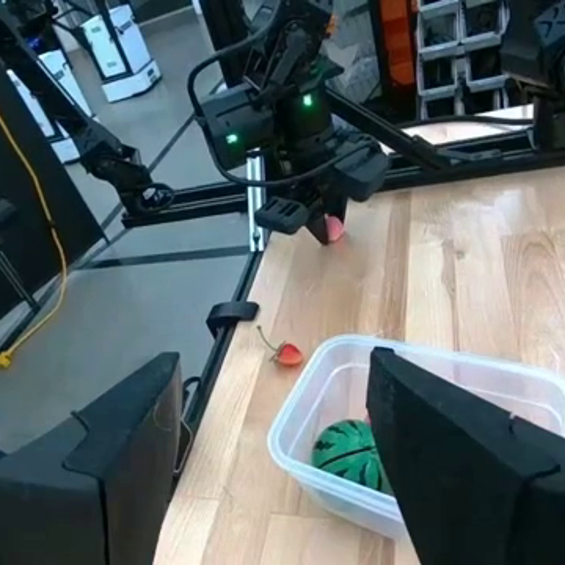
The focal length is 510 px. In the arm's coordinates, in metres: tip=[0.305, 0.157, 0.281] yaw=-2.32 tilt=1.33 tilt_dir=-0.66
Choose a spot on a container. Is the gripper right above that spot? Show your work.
Container: pixel (520, 386)
Spot straight below the gripper: below the picture
Offset right in the picture ≈ 0.110 m
Offset up in the picture ≈ 0.147 m
Picture right, in the arm's axes = (cos(yaw), sin(yaw)) = (cos(-2.32), sin(-2.32)) = (-0.681, -0.732)
Picture up, in the arm's axes = (-sin(yaw), cos(yaw)) = (0.732, -0.681)
Move = offset right · picture right + offset up · picture up = 0.110 · (-0.681, -0.732) + 0.147 · (0.732, -0.681) = (0.033, -0.181) m
New position = tip + move = (0.305, 0.157) + (0.033, -0.181) = (0.338, -0.024) m
Length of the move = √(0.033² + (-0.181)²) = 0.184 m
Lined up (within 0.02 m)? 0.184 ≥ 0.02, so no
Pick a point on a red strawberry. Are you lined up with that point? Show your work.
Red strawberry: pixel (289, 358)
Spot straight below the gripper: below the picture
Offset right in the picture ≈ -0.045 m
Offset up in the picture ≈ 0.289 m
Picture right, in the arm's axes = (cos(yaw), sin(yaw)) = (cos(-2.32), sin(-2.32)) = (-0.681, -0.732)
Picture up, in the arm's axes = (-sin(yaw), cos(yaw)) = (0.732, -0.681)
Move = offset right · picture right + offset up · picture up = -0.045 · (-0.681, -0.732) + 0.289 · (0.732, -0.681) = (0.242, -0.164) m
New position = tip + move = (0.305, 0.157) + (0.242, -0.164) = (0.547, -0.007) m
Length of the move = √(0.242² + (-0.164)²) = 0.292 m
Lined up (within 0.02 m)? 0.292 ≥ 0.02, so no
